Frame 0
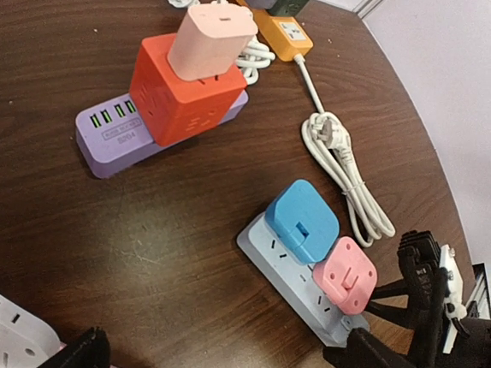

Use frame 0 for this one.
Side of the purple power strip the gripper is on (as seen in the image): right
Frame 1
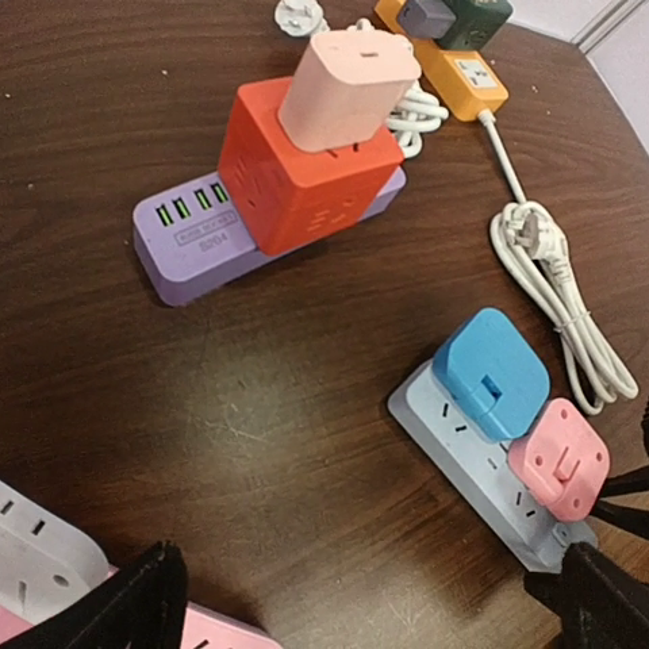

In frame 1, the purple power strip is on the left.
